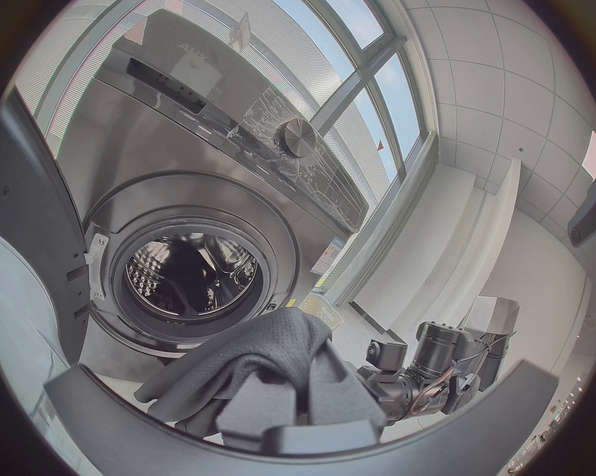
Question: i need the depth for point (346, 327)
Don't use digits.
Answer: one hundred sixty-two centimetres

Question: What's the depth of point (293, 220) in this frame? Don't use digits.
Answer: thirty centimetres

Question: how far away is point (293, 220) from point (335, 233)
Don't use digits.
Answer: thirteen centimetres

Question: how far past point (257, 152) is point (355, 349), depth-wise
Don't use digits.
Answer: one hundred eight centimetres

